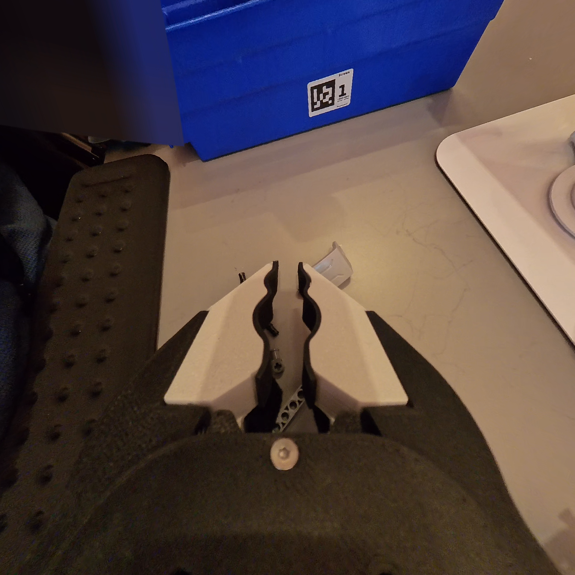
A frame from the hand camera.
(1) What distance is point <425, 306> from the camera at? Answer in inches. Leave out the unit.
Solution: 6.6
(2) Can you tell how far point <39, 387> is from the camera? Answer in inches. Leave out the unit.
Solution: 6.4
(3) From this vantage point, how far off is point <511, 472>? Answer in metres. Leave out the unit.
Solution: 0.130
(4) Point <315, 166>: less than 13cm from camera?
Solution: no
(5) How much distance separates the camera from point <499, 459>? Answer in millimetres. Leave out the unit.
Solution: 133
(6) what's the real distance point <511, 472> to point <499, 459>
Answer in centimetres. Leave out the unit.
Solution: 0.7
